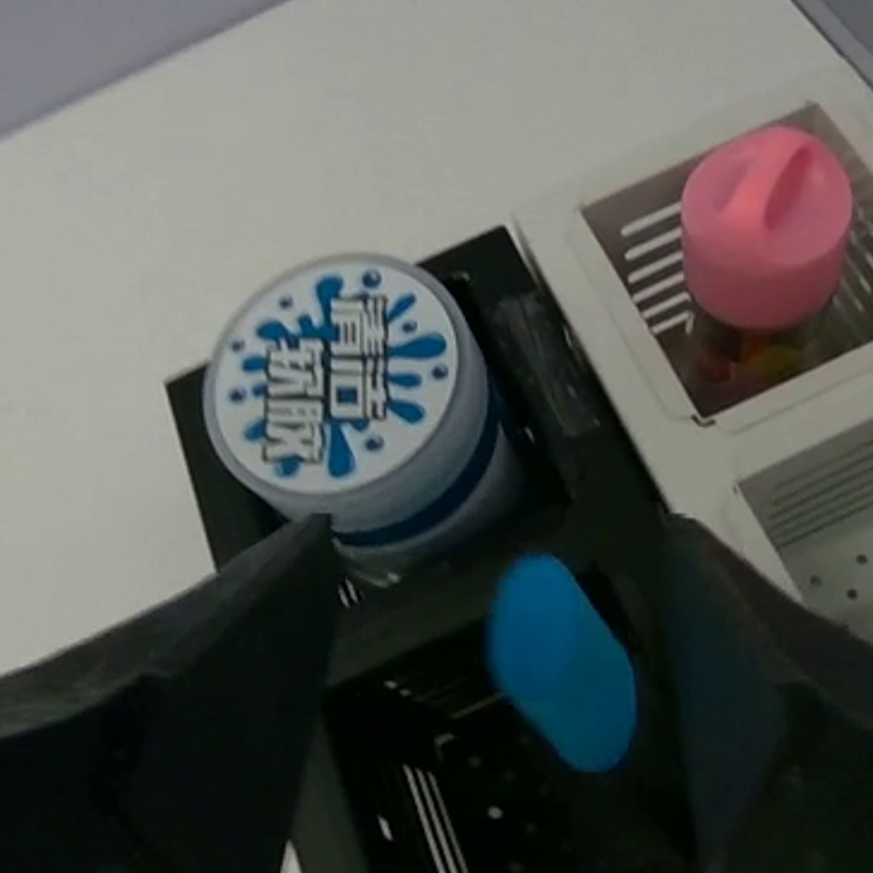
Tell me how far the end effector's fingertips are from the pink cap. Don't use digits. twelve centimetres
